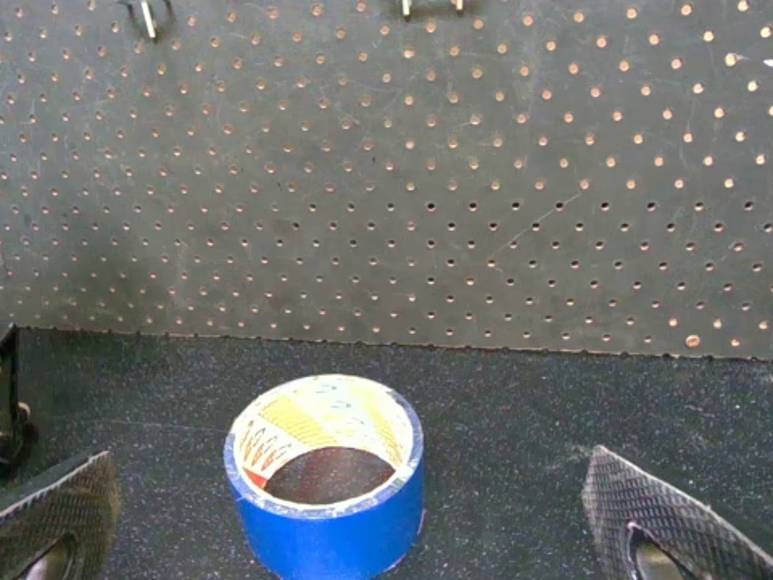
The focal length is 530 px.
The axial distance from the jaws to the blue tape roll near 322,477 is 13.1cm.
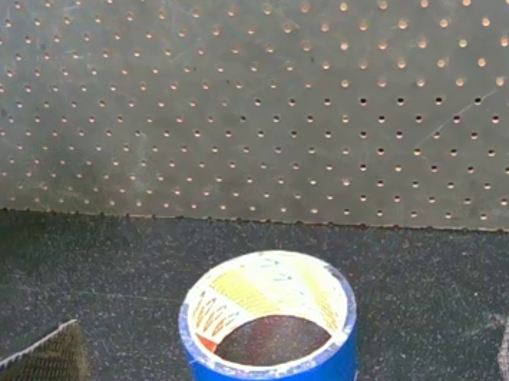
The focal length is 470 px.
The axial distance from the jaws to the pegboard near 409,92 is 24.1cm.
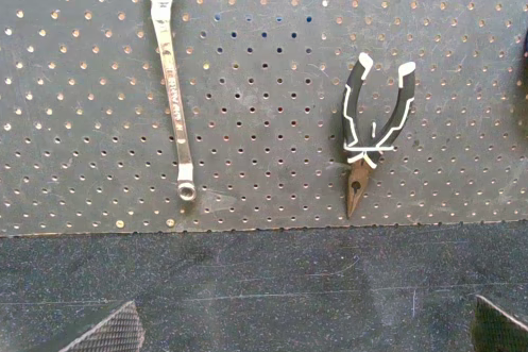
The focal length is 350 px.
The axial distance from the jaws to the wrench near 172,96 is 23.0cm.
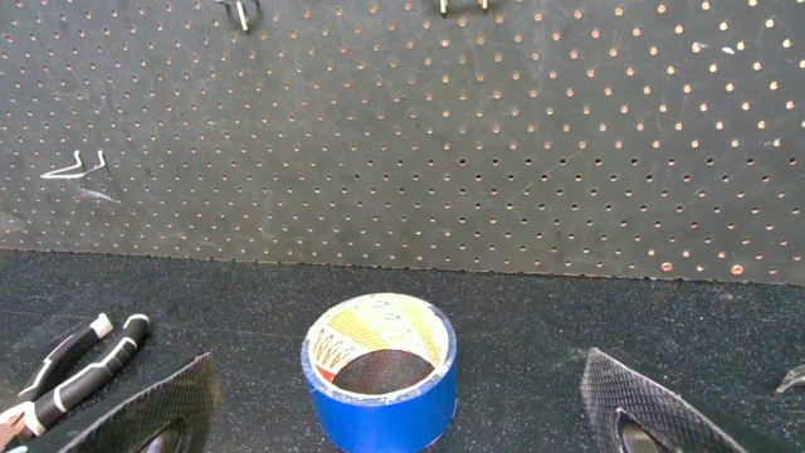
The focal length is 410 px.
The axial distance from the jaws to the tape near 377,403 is 6.7cm.
